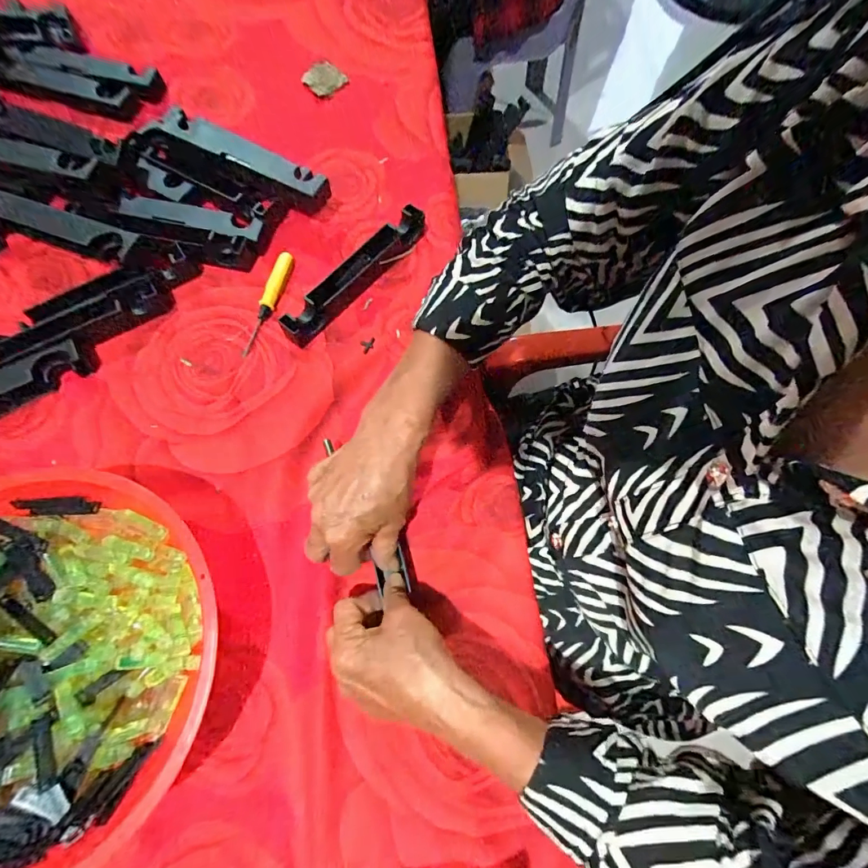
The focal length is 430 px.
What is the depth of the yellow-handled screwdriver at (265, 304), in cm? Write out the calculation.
Edges: (289, 253), (244, 356)
Real size parallel to the image plane ≈ 11.5 cm
Size in pixels = √((289 - 244)² + (356 - 253)²) = 112 px
Distance from the camera = focal length · real size / size in pixels = 430 · 11.5 / 112 = 44.2 cm
